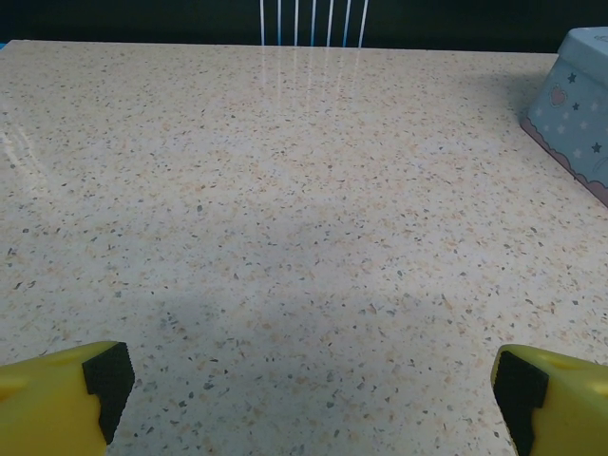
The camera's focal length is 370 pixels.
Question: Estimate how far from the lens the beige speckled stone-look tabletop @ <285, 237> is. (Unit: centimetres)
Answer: 21.9 centimetres or so.

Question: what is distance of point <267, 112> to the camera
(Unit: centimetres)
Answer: About 30.8 centimetres.

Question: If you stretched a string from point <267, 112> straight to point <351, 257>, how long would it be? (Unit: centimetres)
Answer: The distance is about 15.9 centimetres.

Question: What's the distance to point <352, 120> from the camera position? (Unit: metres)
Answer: About 0.306 metres from the camera.

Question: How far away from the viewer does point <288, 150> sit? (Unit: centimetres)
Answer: 27.5 centimetres.

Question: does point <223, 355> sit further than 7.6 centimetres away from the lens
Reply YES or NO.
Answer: YES

